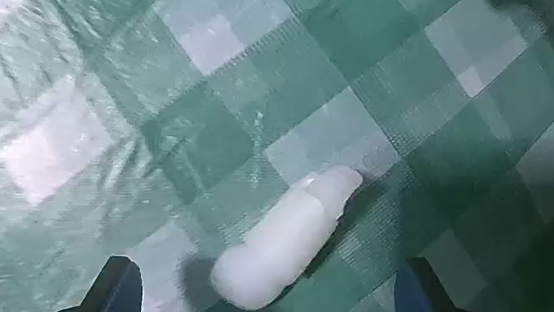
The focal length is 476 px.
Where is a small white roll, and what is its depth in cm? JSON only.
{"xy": [284, 238], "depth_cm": 13.2}
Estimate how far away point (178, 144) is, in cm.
14.8
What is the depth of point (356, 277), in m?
0.152
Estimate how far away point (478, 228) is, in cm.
15.8
